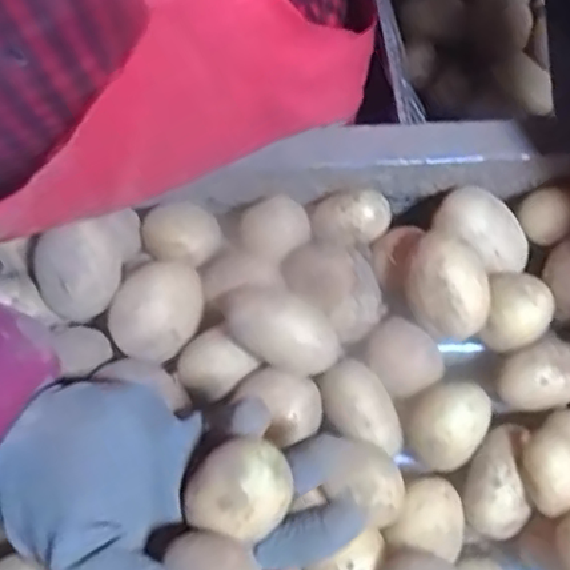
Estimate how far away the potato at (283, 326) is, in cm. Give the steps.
Edge pixels: (227, 298), (337, 361)
Real size ≈ 6.5 cm
Apparent size = √((337 - 227)² + (361 - 298)²) = 127 px
Focal length ≈ 750 px
Depth = focal length · real size / apparent size = 750 · 6.5 / 127 = 38.4 cm
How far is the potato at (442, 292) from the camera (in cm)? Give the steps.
Edge pixels: (444, 231), (444, 339)
Real size ≈ 5.5 cm
Apparent size = 339 - 231 = 108 px
Depth = focal length · real size / apparent size = 750 · 5.5 / 108 = 38.2 cm
